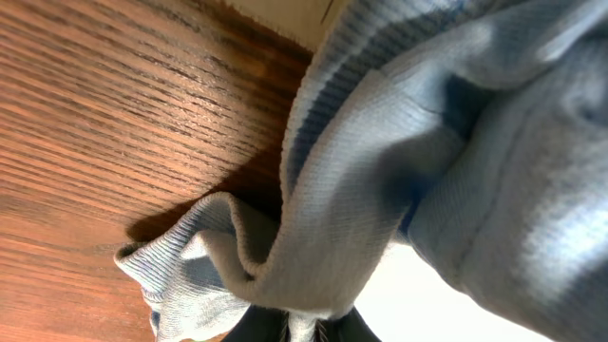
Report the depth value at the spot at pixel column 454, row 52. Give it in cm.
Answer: The z-distance from the camera to the spot at pixel column 454, row 52 is 5.0 cm.
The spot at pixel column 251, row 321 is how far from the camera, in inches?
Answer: The estimated depth of the spot at pixel column 251, row 321 from the camera is 2.4 in.
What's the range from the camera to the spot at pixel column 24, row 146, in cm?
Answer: The camera is separated from the spot at pixel column 24, row 146 by 6.8 cm.
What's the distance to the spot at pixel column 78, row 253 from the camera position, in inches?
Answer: From where the picture was taken, the spot at pixel column 78, row 253 is about 3.9 in away.
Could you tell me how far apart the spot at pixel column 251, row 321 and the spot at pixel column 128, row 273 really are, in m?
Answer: The spot at pixel column 128, row 273 lies at a distance from the spot at pixel column 251, row 321 of about 0.057 m.
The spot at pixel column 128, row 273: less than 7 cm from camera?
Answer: No
